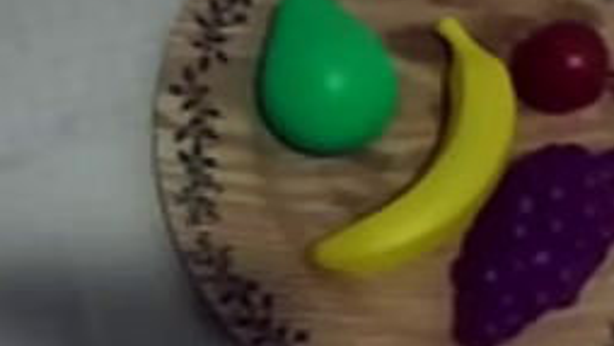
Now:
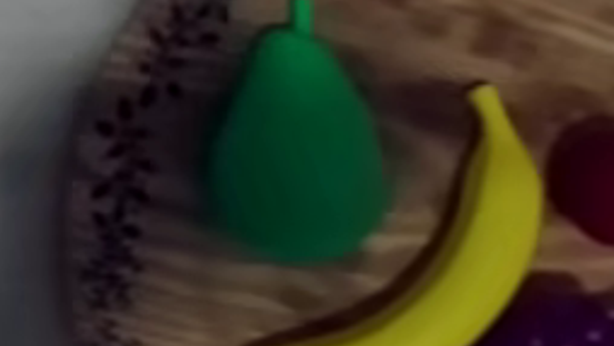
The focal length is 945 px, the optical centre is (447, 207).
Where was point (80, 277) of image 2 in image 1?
[176, 201]
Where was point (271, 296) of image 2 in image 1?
[326, 200]
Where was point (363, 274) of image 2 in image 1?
[392, 172]
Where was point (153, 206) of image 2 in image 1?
[222, 141]
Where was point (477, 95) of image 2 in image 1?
[442, 25]
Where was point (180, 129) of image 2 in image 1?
[231, 83]
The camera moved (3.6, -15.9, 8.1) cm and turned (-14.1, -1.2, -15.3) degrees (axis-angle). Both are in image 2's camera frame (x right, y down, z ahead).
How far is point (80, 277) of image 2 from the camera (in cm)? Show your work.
In image 1: (176, 201)
Lens distortion: too large to triangulate
Depth ~ 32.1 cm
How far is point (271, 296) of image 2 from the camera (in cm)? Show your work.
In image 1: (326, 200)
Lens distortion: small
Corrected for the turn = (326, 200) rotated by (14.1, 1.2, 15.3) degrees = (380, -65)
Parallax in y = -65 - 296 = -361 px
Pixels from centre = -65 - 207 = -272 px
Depth = (focal length * move down - pixels from centre * move ahead) / parallax = (945 * (-15.9) - (-272) * 8.1) / (-361) = (-15025.5 - (-2203.2)) / (-361) = -12822.3 / (-361) = 35.5 cm
